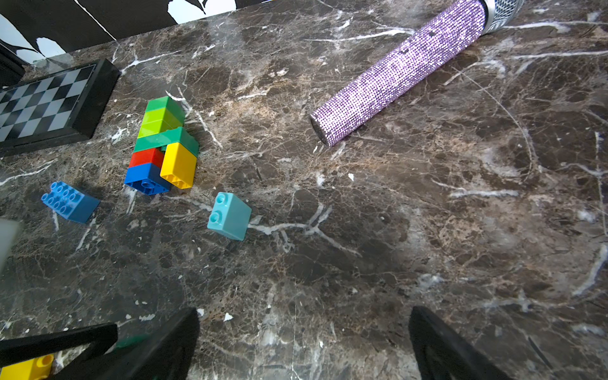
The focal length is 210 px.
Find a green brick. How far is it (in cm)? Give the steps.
Pixel: (159, 140)
Endpoints: (139, 138), (197, 141)
Size in pixels = √((197 - 139)² + (141 - 138)²) = 58 px
Physical size ≈ 6.7 cm
Depth = focal length × physical size / size in pixels = 210 × 6.7 / 58 = 24.3 cm
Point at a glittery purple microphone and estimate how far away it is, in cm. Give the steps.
Pixel: (473, 17)
Endpoints: (403, 42), (426, 76)
Size in pixels = √((426 - 403)² + (76 - 42)²) = 41 px
Physical size ≈ 3.7 cm
Depth = focal length × physical size / size in pixels = 210 × 3.7 / 41 = 19.0 cm
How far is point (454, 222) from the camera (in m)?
0.174
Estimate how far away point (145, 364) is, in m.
0.065
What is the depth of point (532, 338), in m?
0.138
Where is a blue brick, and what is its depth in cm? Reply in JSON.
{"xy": [231, 212], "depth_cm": 18.7}
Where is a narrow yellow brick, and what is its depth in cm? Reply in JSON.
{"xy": [178, 169], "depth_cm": 23.5}
